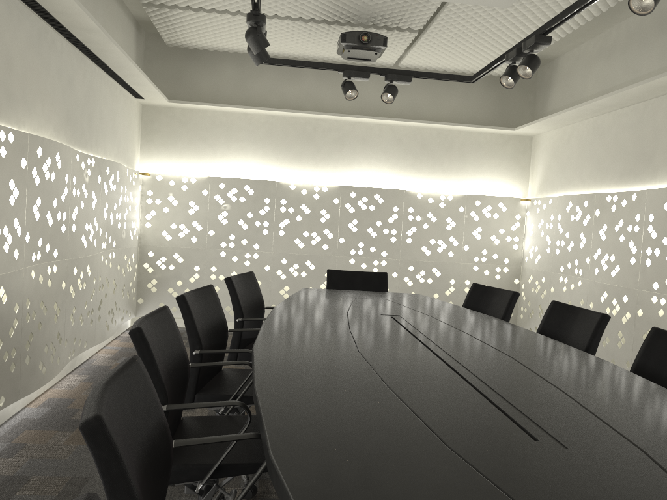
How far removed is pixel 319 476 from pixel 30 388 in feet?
8.26

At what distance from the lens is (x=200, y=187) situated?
5202 mm

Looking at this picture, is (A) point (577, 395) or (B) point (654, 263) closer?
(A) point (577, 395)

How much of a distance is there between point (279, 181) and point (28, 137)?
110 inches

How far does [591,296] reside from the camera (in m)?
4.31

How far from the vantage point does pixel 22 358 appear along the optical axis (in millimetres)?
2845

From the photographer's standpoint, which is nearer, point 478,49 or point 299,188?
point 478,49

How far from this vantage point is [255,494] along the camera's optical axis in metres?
2.22

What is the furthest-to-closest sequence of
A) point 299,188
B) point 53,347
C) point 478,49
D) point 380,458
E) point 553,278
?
point 299,188 > point 553,278 > point 478,49 > point 53,347 > point 380,458

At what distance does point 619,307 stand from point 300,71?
132 inches

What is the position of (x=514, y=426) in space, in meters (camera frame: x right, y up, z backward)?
(0.40, -0.39, -1.27)

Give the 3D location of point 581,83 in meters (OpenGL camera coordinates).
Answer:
(2.05, 1.37, -4.76)

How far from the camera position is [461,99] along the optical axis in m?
5.53

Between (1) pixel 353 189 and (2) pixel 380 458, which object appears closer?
(2) pixel 380 458

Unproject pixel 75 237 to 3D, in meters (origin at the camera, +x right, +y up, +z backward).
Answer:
(-1.56, 0.07, -3.48)

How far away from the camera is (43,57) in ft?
9.99

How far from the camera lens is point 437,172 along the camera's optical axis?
555 cm

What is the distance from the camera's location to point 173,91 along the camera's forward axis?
17.3 feet

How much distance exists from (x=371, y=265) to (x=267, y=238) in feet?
3.29

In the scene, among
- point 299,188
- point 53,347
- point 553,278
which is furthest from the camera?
point 299,188

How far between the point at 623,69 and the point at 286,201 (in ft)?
9.48

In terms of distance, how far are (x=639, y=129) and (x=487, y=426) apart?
11.3 ft

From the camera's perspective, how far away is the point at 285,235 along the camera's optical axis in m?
5.29
